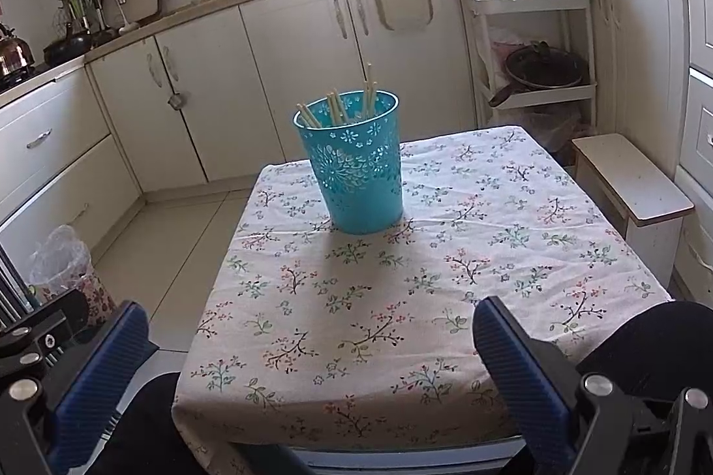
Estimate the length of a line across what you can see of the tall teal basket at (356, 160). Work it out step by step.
Real size ≈ 10.7 cm
Opposite edges: (313, 170), (399, 159)
Apparent size = √((399 − 313)² + (170 − 159)²) = 87 px
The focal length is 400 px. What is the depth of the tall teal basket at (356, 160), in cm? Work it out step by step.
Distance from the camera = focal length × real size ÷ apparent size = 400 × 10.7 ÷ 87 = 49.2 cm
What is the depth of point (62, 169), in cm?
132.5
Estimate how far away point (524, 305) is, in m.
0.341
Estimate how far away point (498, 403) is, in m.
0.283
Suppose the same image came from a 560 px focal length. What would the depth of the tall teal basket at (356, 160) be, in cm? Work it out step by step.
Distance from the camera = focal length × real size ÷ apparent size = 560 × 10.7 ÷ 87 = 68.9 cm
